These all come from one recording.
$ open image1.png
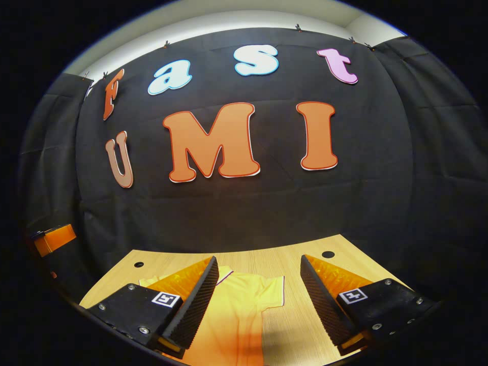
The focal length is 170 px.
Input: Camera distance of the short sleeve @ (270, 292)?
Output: roughly 376 mm
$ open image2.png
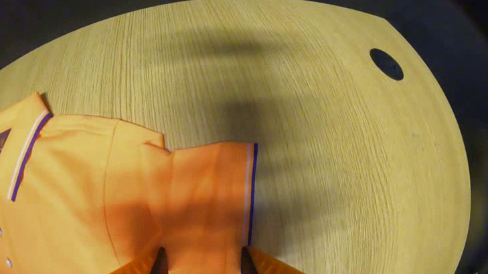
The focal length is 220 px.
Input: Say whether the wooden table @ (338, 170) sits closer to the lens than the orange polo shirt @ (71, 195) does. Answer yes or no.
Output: no
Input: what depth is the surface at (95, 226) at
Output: roughly 119 mm
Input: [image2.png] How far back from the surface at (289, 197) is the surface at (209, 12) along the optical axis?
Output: roughly 68 mm
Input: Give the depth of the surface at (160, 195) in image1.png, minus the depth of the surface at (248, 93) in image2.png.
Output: 442 mm
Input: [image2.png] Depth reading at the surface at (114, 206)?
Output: roughly 128 mm
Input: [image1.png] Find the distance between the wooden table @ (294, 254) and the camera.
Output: roughly 571 mm
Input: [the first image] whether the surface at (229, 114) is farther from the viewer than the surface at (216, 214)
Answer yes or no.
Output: no
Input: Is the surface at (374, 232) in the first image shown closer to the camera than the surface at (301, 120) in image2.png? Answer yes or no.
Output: no
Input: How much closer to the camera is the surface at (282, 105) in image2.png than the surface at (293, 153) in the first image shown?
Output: 377 mm
